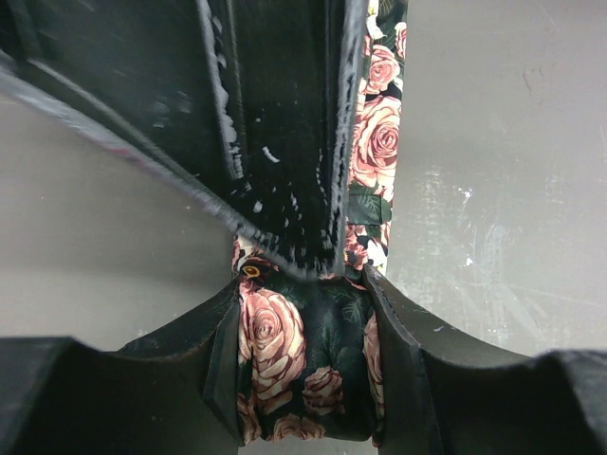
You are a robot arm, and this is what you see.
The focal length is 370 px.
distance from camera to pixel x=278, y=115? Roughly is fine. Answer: 7 cm
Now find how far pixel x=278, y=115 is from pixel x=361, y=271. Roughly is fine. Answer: 7 cm
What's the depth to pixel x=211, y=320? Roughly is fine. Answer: 9 cm
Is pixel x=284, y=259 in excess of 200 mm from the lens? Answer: No
